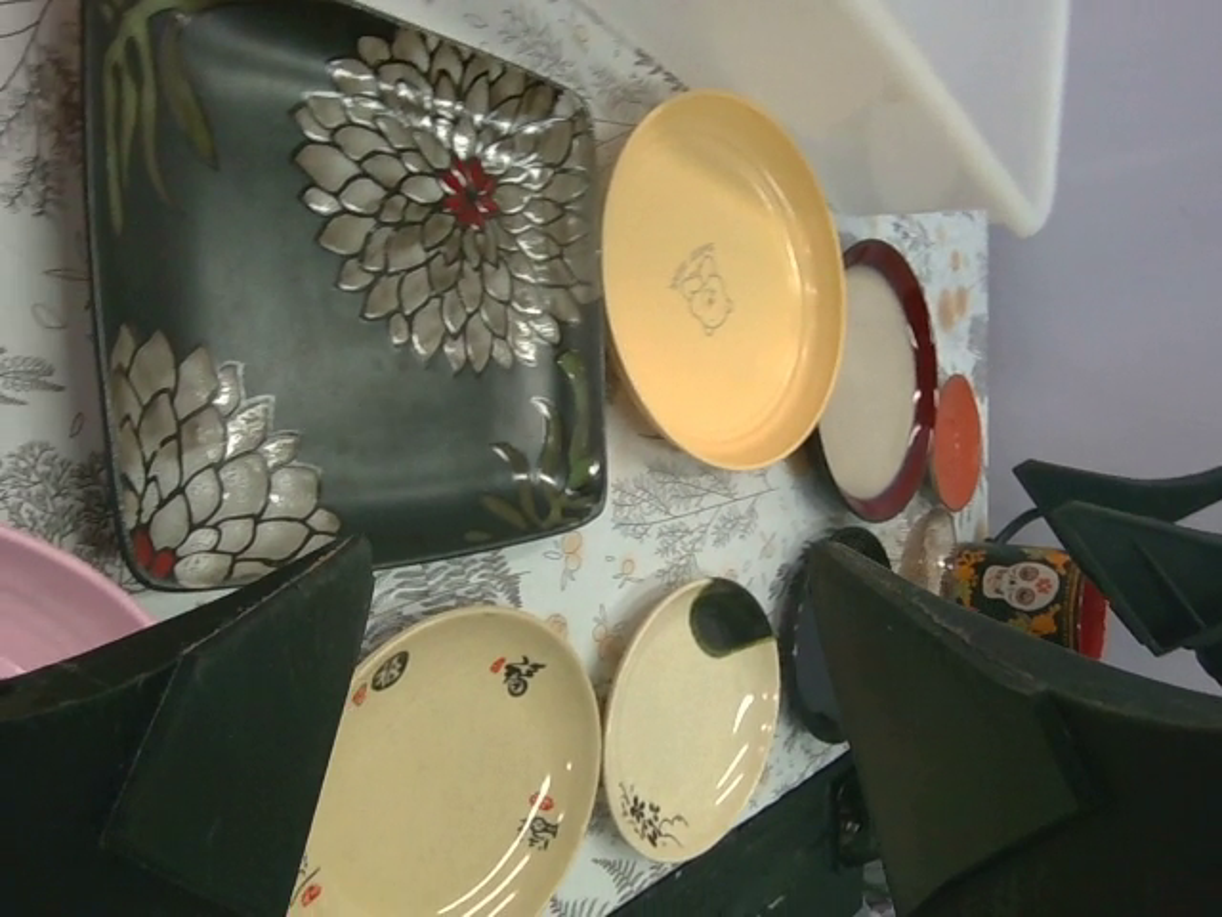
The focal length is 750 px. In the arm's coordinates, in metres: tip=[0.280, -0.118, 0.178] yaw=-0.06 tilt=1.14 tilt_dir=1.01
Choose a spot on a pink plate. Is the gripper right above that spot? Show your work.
Pink plate: at (62, 610)
Going straight down, the gripper lands at: (285, 531)
Error right in the picture ≈ -0.063 m
Error up in the picture ≈ -0.020 m
Picture right, in the arm's axes = (cos(yaw), sin(yaw)) = (cos(-0.06), sin(-0.06)) = (0.998, -0.060)
Picture up, in the arm's axes = (-sin(yaw), cos(yaw)) = (0.060, 0.998)
Move = error right · picture right + error up · picture up = -0.063 · (0.998, -0.060) + (-0.020) · (0.060, 0.998) = (-0.064, -0.016) m
Target = tip + move = (0.280, -0.118) + (-0.064, -0.016) = (0.216, -0.134) m
Length of the move = √((-0.064)² + (-0.016)²) = 0.066 m
Lined up (within 0.02 m)? 0.066 ≥ 0.02, so no
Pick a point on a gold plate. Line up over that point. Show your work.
Gold plate: at (722, 276)
Going straight down, the gripper lands at: (285, 531)
Error right in the picture ≈ 0.241 m
Error up in the picture ≈ 0.137 m
Picture right, in the arm's axes = (cos(yaw), sin(yaw)) = (cos(-0.06), sin(-0.06)) = (0.998, -0.060)
Picture up, in the arm's axes = (-sin(yaw), cos(yaw)) = (0.060, 0.998)
Move = error right · picture right + error up · picture up = 0.241 · (0.998, -0.060) + 0.137 · (0.060, 0.998) = (0.249, 0.122) m
Target = tip + move = (0.280, -0.118) + (0.249, 0.122) = (0.529, 0.004) m
Length of the move = √(0.249² + 0.122²) = 0.277 m
Lined up before moving (within 0.02 m)? 0.277 ≥ 0.02, so no
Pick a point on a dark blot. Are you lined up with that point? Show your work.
Dark blot: at (728, 619)
Going straight down, the gripper lands at: (285, 531)
Error right in the picture ≈ 0.259 m
Error up in the picture ≈ -0.058 m
Picture right, in the arm's axes = (cos(yaw), sin(yaw)) = (cos(-0.06), sin(-0.06)) = (0.998, -0.060)
Picture up, in the arm's axes = (-sin(yaw), cos(yaw)) = (0.060, 0.998)
Move = error right · picture right + error up · picture up = 0.259 · (0.998, -0.060) + (-0.058) · (0.060, 0.998) = (0.255, -0.073) m
Target = tip + move = (0.280, -0.118) + (0.255, -0.073) = (0.535, -0.191) m
Length of the move = √(0.255² + (-0.073)²) = 0.265 m
Lined up (within 0.02 m)? 0.265 ≥ 0.02, so no
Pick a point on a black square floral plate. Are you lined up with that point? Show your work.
Black square floral plate: at (340, 201)
Going straight down, the gripper lands at: (285, 531)
Error right in the picture ≈ 0.017 m
Error up in the picture ≈ 0.116 m
Picture right, in the arm's axes = (cos(yaw), sin(yaw)) = (cos(-0.06), sin(-0.06)) = (0.998, -0.060)
Picture up, in the arm's axes = (-sin(yaw), cos(yaw)) = (0.060, 0.998)
Move = error right · picture right + error up · picture up = 0.017 · (0.998, -0.060) + 0.116 · (0.060, 0.998) = (0.024, 0.115) m
Target = tip + move = (0.280, -0.118) + (0.024, 0.115) = (0.304, -0.003) m
Length of the move = √(0.024² + 0.115²) = 0.117 m
Lined up (within 0.02 m)? 0.117 ≥ 0.02, so no
